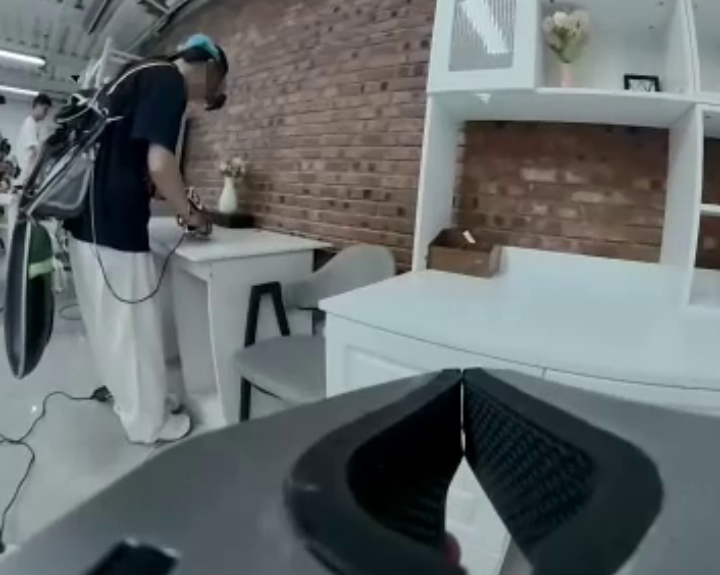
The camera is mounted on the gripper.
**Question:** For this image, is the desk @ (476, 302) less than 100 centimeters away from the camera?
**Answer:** yes

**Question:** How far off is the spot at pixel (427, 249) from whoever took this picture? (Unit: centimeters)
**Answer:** I'd estimate 89.7 centimeters.

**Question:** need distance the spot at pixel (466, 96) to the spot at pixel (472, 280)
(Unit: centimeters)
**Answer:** Roughly 51.7 centimeters.

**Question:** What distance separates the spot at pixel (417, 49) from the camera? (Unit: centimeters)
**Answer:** Maybe 102.6 centimeters.

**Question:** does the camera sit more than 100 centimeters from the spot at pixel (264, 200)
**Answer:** yes

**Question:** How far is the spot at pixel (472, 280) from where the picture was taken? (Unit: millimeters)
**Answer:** Depth: 803 millimeters.

